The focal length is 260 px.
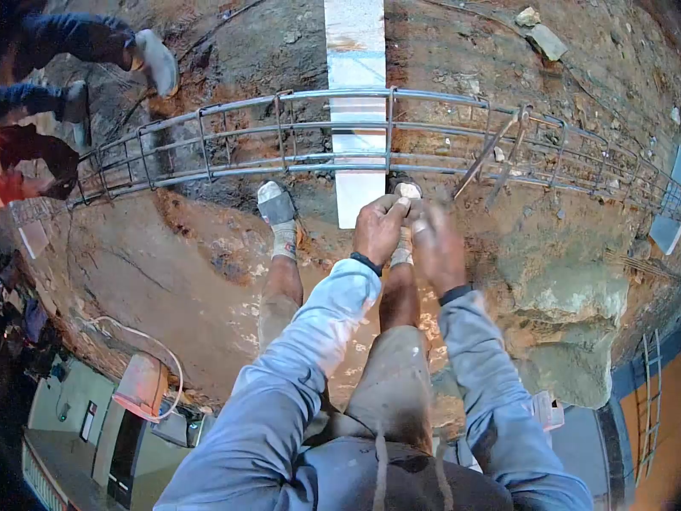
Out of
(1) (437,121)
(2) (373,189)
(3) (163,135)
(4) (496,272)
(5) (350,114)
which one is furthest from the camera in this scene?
(4) (496,272)

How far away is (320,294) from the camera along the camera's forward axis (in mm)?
345

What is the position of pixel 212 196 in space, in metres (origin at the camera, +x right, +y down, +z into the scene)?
(-0.441, -0.197, 0.806)

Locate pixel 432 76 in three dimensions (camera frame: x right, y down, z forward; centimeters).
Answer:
(22.5, -44.8, 51.5)

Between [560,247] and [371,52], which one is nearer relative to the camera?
[371,52]

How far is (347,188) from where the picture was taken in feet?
1.699

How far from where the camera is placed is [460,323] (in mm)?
327

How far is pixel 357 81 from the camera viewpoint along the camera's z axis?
0.381 meters

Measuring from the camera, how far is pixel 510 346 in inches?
46.60

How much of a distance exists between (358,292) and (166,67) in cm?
83.8

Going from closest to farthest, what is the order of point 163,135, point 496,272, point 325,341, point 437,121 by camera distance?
point 325,341 → point 437,121 → point 163,135 → point 496,272

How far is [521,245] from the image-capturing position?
77.0cm

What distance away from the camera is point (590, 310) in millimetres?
723

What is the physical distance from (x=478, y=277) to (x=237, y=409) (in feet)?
2.912

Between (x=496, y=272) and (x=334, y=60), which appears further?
(x=496, y=272)

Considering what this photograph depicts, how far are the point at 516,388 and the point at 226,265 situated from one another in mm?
1016

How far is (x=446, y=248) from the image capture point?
1.142 feet

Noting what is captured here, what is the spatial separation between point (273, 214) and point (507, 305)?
91.0 cm

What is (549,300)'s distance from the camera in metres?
0.763

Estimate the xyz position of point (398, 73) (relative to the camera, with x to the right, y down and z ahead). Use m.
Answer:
(0.137, -0.447, 0.519)

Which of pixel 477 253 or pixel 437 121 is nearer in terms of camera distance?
pixel 437 121

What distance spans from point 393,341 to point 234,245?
678 millimetres

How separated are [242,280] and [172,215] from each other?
15.80 inches
